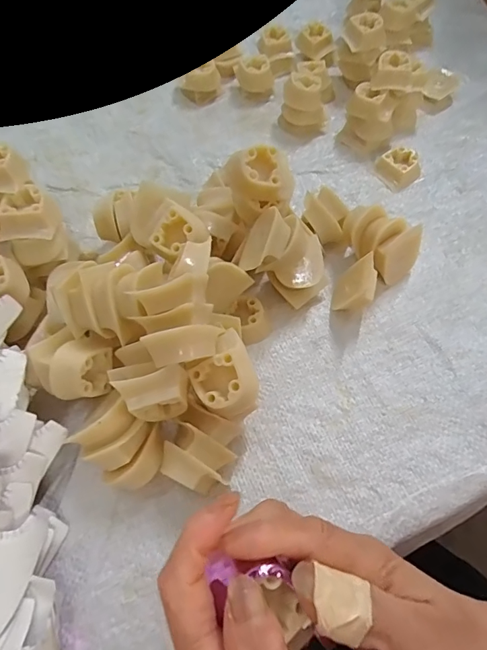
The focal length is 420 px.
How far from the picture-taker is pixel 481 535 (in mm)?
905

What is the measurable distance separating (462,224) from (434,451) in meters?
0.21

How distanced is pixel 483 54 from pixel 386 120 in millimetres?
240

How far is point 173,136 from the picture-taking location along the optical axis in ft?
1.45

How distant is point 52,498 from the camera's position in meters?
0.28

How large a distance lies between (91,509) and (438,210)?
1.233 ft

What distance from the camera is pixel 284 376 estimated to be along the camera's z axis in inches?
12.40

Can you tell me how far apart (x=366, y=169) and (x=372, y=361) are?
0.21 m

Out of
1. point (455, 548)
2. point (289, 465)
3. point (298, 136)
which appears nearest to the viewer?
point (289, 465)

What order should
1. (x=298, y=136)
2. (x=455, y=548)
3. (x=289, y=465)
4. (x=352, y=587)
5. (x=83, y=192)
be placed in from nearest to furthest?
(x=352, y=587)
(x=289, y=465)
(x=83, y=192)
(x=298, y=136)
(x=455, y=548)

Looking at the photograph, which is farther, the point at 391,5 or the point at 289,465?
the point at 391,5

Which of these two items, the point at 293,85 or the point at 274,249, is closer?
the point at 274,249

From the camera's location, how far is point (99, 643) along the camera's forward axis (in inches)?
9.30

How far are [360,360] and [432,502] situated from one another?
105 millimetres

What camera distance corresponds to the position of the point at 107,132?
1.465ft

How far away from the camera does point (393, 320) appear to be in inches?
13.24

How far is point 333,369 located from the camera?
12.51 inches

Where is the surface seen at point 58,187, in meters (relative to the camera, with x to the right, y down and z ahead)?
(-0.179, -0.133, 0.408)

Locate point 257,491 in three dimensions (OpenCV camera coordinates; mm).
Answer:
(9, 109, 275)

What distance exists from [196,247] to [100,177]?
198 mm

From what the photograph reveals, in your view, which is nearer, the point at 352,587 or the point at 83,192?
the point at 352,587

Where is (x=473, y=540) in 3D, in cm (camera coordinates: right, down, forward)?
(49.3, 46.1, 90.1)

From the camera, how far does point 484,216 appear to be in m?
0.38
